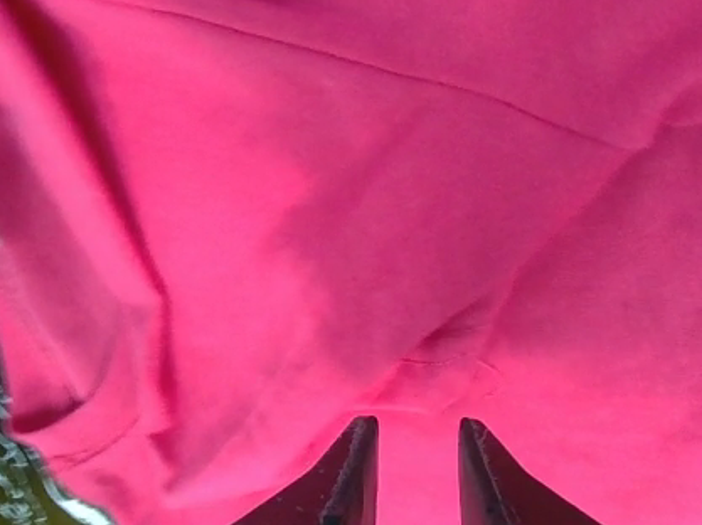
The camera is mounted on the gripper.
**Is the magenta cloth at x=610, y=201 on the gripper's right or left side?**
right

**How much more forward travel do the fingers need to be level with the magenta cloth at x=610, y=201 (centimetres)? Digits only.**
3.0

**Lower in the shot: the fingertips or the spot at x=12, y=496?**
the spot at x=12, y=496

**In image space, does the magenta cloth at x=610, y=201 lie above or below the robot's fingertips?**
above

